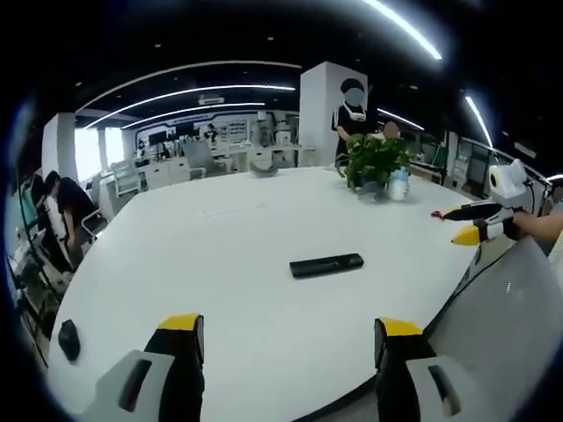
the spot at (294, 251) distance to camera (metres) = 0.41
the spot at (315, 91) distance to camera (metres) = 2.48
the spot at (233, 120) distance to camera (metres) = 4.65
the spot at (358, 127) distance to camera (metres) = 1.36
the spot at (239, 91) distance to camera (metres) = 4.19
